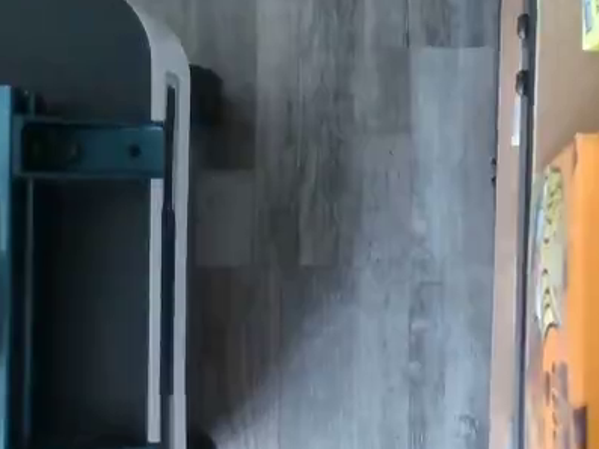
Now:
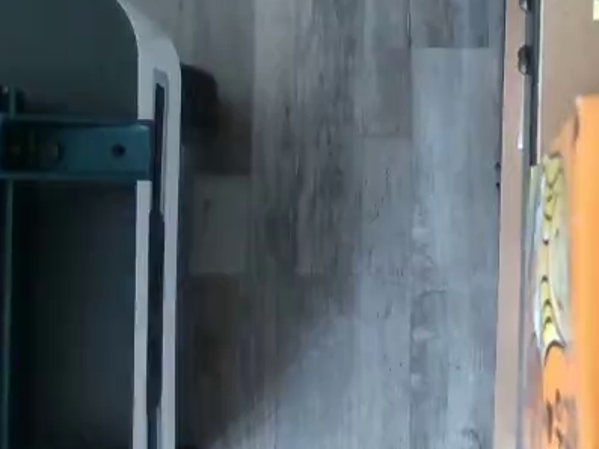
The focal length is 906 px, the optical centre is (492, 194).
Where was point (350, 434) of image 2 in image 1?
[351, 420]
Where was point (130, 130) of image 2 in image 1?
[145, 131]
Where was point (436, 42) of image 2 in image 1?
[434, 41]
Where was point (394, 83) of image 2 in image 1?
[393, 81]
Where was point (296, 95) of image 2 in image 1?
[298, 93]
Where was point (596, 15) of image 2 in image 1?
[585, 46]
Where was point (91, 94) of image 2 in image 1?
[106, 96]
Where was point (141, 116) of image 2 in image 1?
[153, 117]
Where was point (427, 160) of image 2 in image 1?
[425, 156]
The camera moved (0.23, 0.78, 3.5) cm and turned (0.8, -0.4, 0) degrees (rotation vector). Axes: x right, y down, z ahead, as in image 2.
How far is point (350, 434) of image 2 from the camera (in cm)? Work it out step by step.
In image 1: (351, 420)
Lens distortion: small
Without the rotation = (351, 420) rotated by (-0.8, 0.4, 0) degrees = (357, 433)
Parallax in x = 357 − 350 = 7 px, too small to triangulate
Depth by eye ≈ 97.0 cm
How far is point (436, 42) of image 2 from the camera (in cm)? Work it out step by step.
In image 1: (434, 41)
Lens distortion: small
Without the rotation = (434, 41) rotated by (-0.8, 0.4, 0) degrees = (440, 54)
Parallax in y = 54 − 42 = 12 px
Pixels from centre = 54 − 194 = -140 px
Depth = (focal length × move down − pixels from centre × move ahead) ÷ parallax = (906 × 0.78 − (-140) × 3.5) ÷ 12 = (706.68 − (-490)) ÷ 12 = 1196.68 ÷ 12 = 99.7 cm
